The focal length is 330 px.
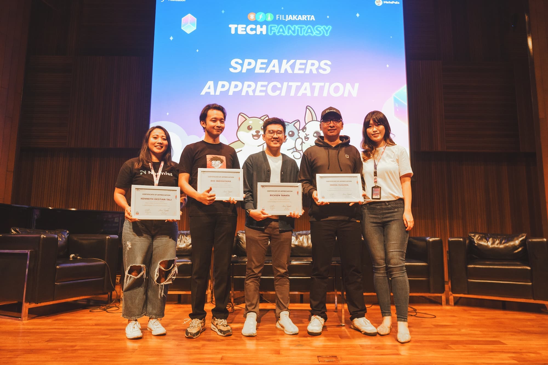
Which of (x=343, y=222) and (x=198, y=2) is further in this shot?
(x=198, y=2)

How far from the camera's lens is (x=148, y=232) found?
2.34m

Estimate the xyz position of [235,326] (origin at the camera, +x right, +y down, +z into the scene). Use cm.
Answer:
(-31, 114, 265)

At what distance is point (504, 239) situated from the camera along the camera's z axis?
387cm

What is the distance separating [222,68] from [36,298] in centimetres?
337

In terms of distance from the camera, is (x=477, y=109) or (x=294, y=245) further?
(x=477, y=109)

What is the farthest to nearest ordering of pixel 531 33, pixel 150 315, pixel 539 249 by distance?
pixel 531 33
pixel 539 249
pixel 150 315

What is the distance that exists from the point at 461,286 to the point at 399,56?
3.04 m

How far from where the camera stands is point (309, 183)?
8.36ft

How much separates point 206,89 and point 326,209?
290 centimetres

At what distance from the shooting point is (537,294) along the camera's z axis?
3.32 metres

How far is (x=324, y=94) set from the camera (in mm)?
4543

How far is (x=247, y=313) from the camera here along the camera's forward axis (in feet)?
8.02

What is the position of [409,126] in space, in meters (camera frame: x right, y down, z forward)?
(1.91, -0.79, 4.70)

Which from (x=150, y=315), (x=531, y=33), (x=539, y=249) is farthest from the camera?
(x=531, y=33)

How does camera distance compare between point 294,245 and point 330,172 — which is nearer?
point 330,172

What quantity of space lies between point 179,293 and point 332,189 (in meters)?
2.27

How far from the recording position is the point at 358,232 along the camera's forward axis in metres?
2.44

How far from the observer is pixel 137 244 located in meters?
2.30

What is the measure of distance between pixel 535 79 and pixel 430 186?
196cm

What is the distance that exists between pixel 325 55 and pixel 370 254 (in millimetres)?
3168

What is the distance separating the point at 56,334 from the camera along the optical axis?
7.92ft

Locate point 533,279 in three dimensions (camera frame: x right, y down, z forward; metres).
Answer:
(2.61, 0.98, 3.37)
